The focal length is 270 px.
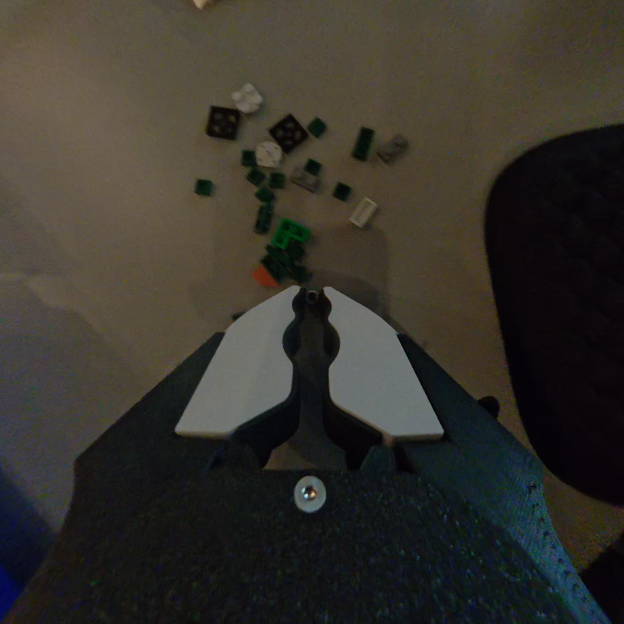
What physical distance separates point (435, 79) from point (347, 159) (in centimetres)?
6.8

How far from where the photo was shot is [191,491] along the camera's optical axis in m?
0.050

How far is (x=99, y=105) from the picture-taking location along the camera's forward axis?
6.09 inches

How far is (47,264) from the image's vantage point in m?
0.152

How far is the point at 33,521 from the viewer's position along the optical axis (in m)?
0.146

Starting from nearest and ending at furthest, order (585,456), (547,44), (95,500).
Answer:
1. (95,500)
2. (585,456)
3. (547,44)

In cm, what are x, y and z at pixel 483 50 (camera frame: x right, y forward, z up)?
(9.8, 15.0, 15.0)

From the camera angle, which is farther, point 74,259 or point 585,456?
point 74,259

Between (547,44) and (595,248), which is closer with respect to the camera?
(595,248)

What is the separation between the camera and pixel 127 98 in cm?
15.5

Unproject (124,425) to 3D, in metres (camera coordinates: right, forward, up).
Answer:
(-0.045, 0.065, -0.027)

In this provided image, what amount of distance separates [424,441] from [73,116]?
0.236 metres

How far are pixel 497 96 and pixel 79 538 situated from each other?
23.9 cm

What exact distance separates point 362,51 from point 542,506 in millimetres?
213

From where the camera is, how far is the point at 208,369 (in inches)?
3.15

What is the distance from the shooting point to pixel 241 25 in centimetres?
15.5

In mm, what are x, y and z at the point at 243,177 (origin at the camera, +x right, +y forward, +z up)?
(-39, 152, 77)

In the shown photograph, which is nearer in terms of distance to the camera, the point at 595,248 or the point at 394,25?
the point at 595,248

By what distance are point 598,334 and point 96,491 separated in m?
0.193

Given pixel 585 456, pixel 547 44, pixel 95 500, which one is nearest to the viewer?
pixel 95 500

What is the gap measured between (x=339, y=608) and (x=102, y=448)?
0.186ft

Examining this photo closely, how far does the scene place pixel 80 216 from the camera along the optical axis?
15.3 centimetres

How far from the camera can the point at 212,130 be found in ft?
0.493
